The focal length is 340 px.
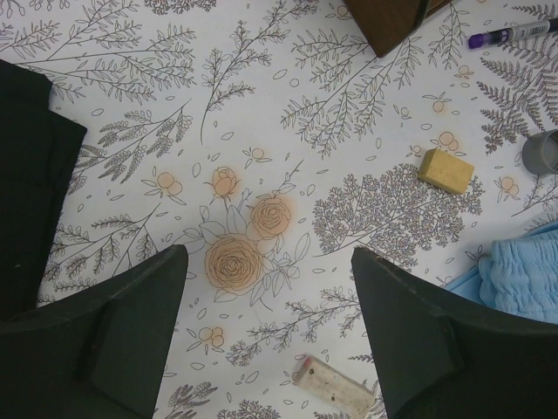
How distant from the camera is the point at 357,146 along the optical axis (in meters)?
0.24

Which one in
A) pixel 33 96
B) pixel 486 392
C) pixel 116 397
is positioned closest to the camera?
pixel 486 392

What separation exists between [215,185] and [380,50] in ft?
0.48

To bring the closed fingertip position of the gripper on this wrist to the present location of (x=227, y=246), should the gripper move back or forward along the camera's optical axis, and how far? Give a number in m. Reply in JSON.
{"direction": "forward", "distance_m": 0.084}

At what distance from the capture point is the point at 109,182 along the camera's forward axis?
222 millimetres

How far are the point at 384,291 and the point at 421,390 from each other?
0.108 ft

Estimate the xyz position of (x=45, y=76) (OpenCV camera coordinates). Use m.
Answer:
(-0.144, -0.087, 0.216)

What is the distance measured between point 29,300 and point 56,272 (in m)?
0.02

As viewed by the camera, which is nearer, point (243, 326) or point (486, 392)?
point (486, 392)

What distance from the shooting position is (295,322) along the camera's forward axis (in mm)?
240

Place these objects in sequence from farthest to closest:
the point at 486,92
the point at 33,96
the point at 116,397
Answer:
1. the point at 486,92
2. the point at 33,96
3. the point at 116,397

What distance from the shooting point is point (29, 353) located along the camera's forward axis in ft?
0.18

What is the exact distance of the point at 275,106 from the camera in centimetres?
23.4

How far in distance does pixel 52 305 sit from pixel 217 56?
19.5 cm

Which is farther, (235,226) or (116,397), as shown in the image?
(235,226)

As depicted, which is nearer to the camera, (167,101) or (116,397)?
(116,397)

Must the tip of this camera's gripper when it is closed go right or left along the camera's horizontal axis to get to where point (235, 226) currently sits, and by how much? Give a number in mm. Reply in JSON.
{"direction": "left", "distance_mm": 23}

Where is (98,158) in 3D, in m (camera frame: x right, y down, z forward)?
(-0.113, -0.035, 0.221)

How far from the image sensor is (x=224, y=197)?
0.23m

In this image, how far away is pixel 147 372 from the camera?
0.346 ft

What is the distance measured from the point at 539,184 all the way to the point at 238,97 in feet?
0.78

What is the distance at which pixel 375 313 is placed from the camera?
119 mm

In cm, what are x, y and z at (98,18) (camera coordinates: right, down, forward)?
(-11.3, -12.5, 21.9)

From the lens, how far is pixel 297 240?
23.8cm

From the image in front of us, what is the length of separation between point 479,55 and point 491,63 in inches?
0.45

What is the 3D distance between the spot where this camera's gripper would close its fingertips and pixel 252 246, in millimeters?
86

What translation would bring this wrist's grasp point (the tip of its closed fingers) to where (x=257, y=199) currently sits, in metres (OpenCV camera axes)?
(-0.009, -0.027, 0.085)
